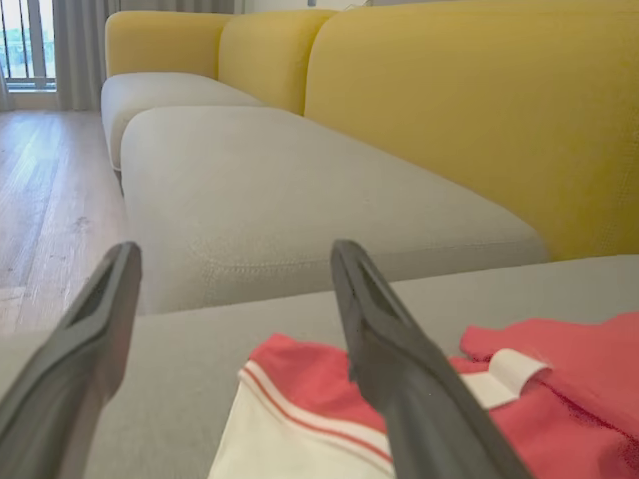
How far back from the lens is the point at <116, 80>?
2.188 meters from the camera.
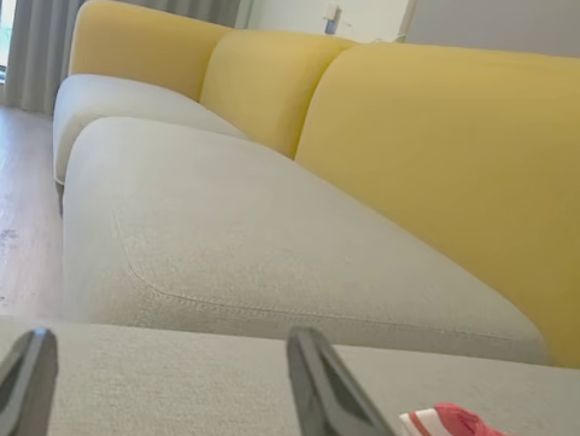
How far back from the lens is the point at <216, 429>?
0.294 meters from the camera.
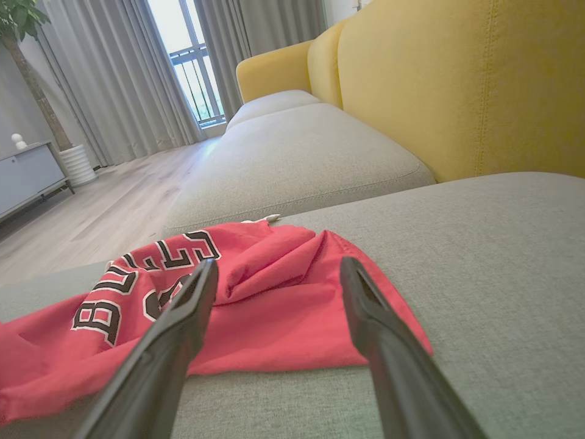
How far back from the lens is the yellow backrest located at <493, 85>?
0.462 meters from the camera.
